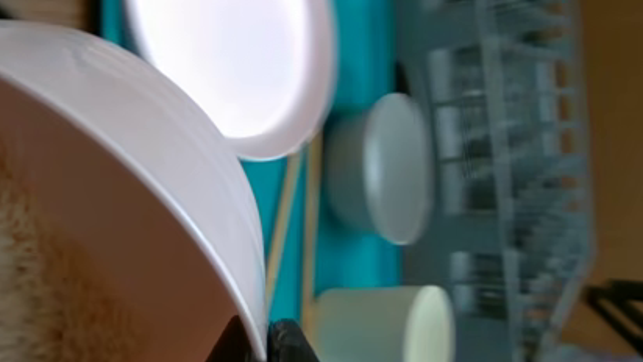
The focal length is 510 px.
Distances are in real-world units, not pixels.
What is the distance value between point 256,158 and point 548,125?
66.7 cm

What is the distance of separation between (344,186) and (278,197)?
0.184ft

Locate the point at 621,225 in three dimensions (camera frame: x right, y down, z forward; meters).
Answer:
(0.526, 0.077, 0.959)

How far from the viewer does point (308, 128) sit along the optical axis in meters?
0.352

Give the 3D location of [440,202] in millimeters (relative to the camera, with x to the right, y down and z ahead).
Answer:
(111, 19, 497)

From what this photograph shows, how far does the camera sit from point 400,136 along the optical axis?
0.456 metres

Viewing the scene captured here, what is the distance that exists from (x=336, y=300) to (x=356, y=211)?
0.219 feet

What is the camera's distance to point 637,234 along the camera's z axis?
0.947m

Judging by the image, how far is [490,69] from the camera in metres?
0.458

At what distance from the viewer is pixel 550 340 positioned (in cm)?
59.2

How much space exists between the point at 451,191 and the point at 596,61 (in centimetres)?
64.6

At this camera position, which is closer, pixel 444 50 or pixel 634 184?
pixel 444 50

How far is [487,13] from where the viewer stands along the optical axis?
451mm

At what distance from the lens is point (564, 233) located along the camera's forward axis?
83.6cm

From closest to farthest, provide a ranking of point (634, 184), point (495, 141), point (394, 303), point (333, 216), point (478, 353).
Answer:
point (394, 303), point (333, 216), point (495, 141), point (478, 353), point (634, 184)

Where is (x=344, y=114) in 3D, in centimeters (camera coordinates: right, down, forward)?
(1.8, -5.6, 43.2)

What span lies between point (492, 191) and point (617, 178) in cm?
61.0

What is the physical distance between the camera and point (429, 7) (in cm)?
46.9

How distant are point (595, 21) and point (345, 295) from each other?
0.840 metres

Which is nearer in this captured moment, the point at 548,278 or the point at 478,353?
the point at 478,353

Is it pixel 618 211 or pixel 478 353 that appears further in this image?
pixel 618 211

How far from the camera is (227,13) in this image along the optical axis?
0.306 meters

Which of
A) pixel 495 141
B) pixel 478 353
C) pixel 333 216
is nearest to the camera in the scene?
pixel 333 216
